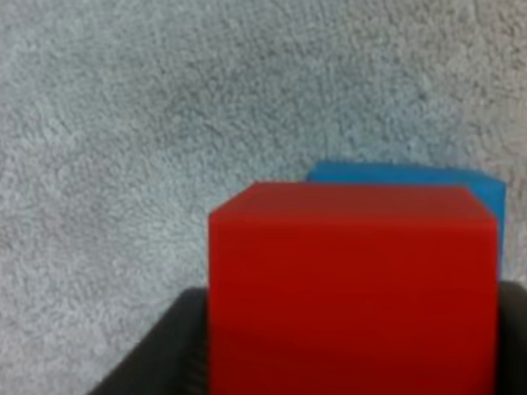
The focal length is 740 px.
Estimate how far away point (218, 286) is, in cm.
10.5
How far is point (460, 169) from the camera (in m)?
0.178
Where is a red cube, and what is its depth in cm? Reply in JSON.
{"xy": [353, 297], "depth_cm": 10.3}
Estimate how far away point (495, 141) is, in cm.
19.6
